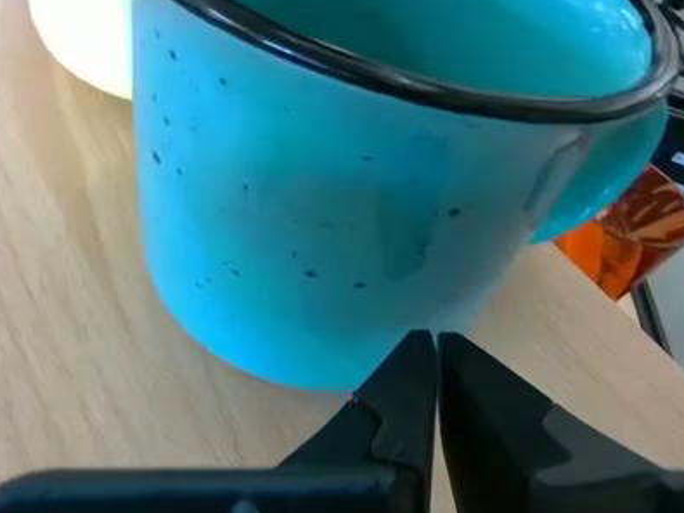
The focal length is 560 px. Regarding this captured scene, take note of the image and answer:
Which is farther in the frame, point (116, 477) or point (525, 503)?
point (525, 503)

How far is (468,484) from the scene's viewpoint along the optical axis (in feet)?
0.26

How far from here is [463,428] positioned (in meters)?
0.08

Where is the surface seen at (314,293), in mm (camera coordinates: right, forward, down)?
(-6, 119, 8)

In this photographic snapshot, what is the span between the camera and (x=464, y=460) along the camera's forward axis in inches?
3.15

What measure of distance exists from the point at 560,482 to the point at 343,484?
0.03m

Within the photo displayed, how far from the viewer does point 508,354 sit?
0.18 m

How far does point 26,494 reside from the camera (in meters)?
0.04

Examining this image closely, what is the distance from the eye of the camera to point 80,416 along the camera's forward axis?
0.16 meters

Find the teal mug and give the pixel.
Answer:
(345,165)

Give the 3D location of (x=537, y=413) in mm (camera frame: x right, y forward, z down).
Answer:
(25, 69, 20)

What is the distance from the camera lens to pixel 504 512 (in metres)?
0.06

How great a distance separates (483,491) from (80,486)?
2.07 inches

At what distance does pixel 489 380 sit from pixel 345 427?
25 mm

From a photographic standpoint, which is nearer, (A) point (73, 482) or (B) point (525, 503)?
(A) point (73, 482)

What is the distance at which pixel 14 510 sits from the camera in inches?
1.43

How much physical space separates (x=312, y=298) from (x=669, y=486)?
0.09 m
